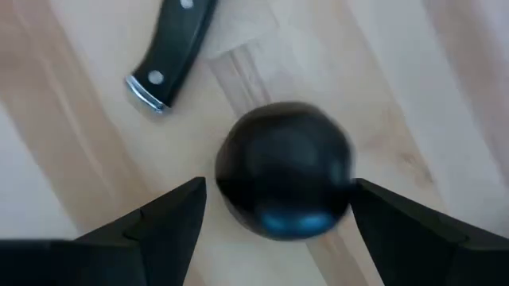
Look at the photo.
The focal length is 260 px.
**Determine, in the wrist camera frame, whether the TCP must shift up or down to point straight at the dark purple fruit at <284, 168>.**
Up.

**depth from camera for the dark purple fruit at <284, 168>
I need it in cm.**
8.7 cm.

